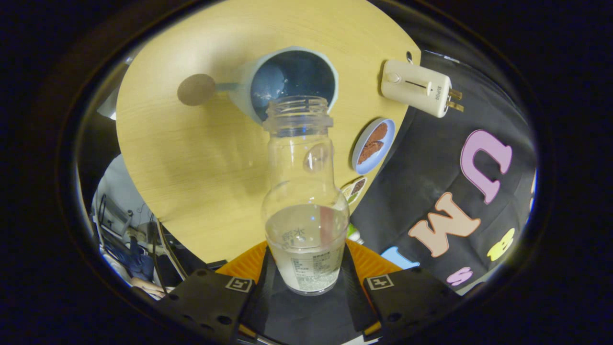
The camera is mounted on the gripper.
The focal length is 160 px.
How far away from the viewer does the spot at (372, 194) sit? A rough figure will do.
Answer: Roughly 85cm from the viewpoint.
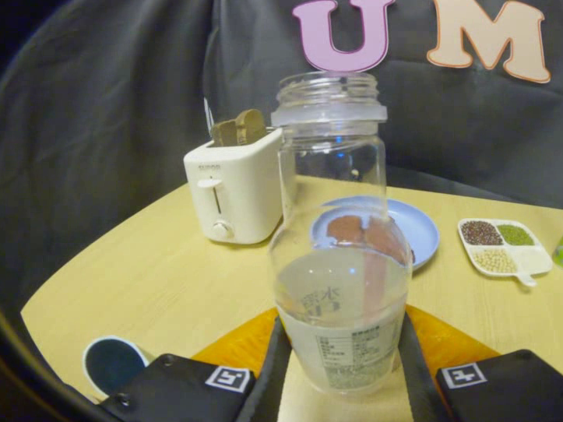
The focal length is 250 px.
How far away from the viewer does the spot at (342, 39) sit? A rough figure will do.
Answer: Roughly 52cm from the viewpoint.
